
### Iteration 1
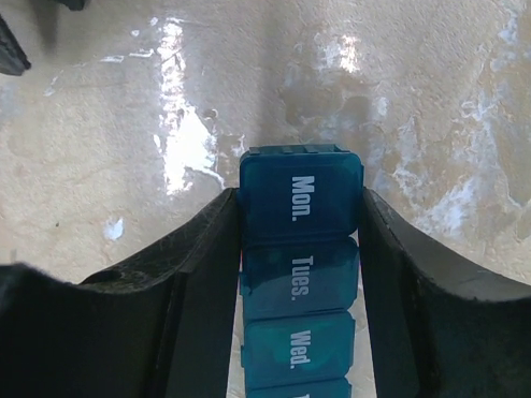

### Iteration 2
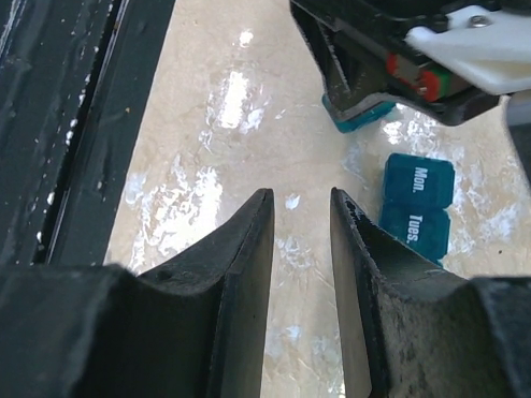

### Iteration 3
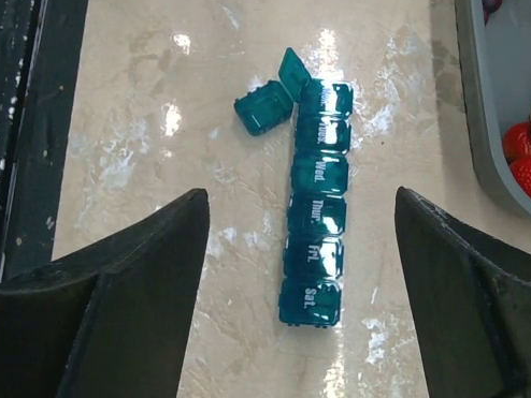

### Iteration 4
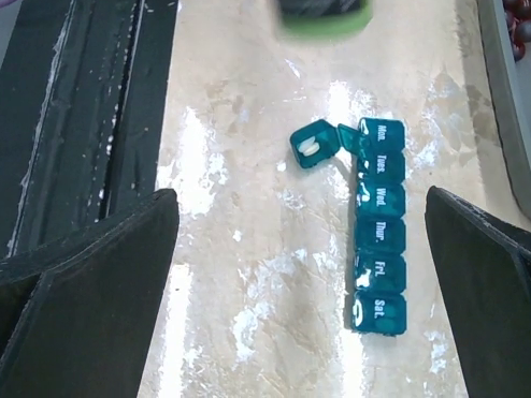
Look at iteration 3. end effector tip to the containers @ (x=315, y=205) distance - 14.4 centimeters
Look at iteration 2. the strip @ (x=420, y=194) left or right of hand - Right
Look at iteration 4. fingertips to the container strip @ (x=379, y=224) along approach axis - 8.3 centimeters
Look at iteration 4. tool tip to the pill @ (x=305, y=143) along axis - 14.7 centimeters
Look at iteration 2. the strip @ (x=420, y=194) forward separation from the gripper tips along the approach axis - 5.2 centimeters
